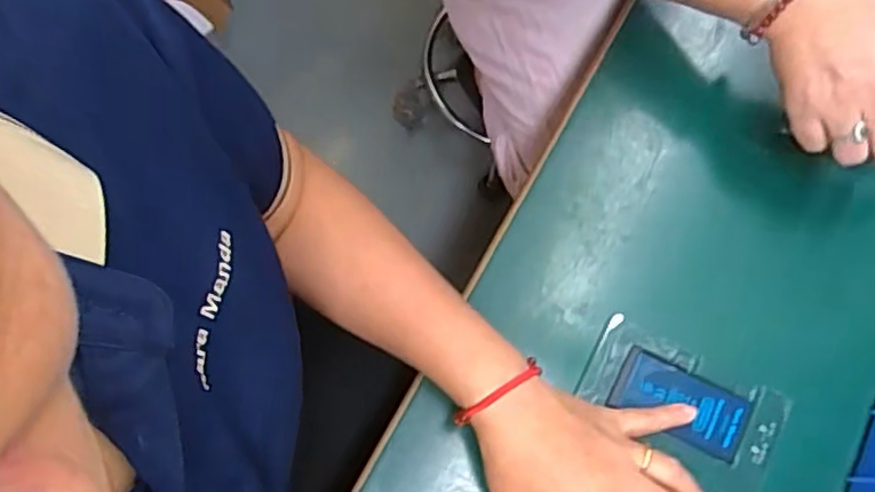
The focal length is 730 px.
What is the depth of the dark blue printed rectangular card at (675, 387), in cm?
48.6
